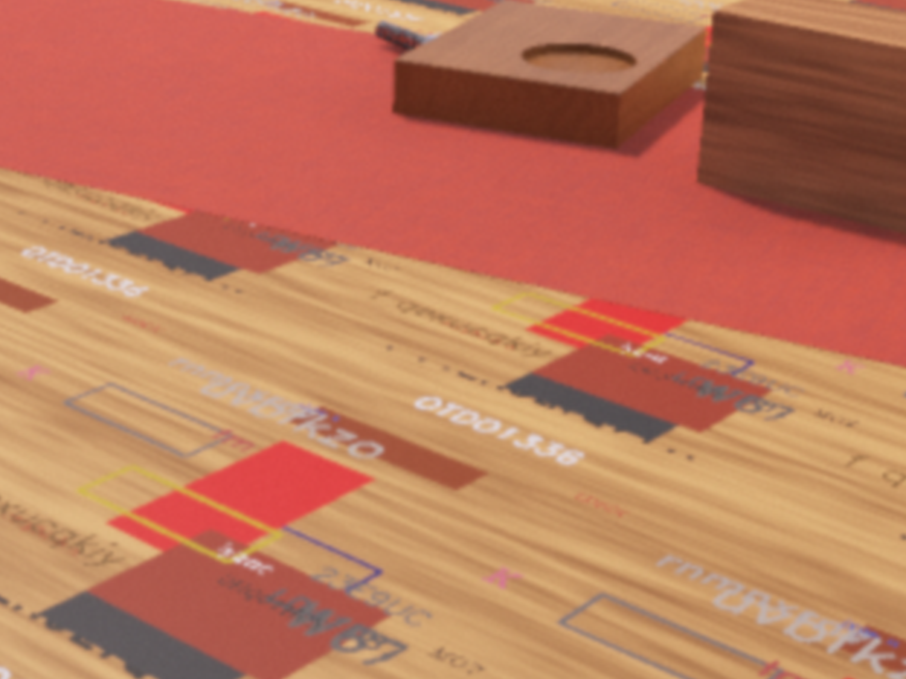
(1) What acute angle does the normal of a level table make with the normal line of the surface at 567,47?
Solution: 8°.
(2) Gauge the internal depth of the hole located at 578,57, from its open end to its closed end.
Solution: 0.004 m.
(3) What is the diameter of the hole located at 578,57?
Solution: 0.044 m.
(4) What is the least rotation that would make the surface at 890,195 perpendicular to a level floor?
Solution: 0°.
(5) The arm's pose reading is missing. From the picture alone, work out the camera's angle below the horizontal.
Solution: 23°.
